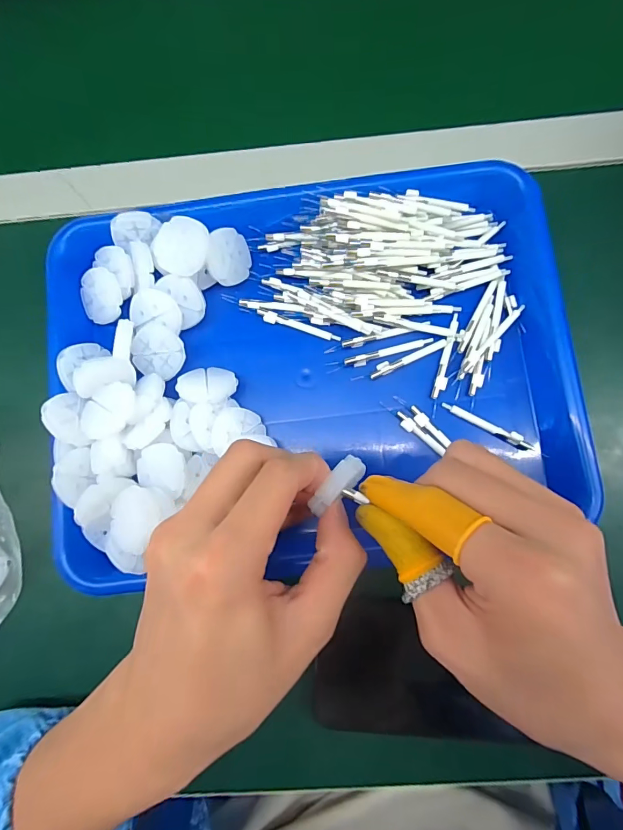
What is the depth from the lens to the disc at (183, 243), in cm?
26.6
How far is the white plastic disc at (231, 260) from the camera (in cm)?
28.0
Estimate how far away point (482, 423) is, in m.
0.270
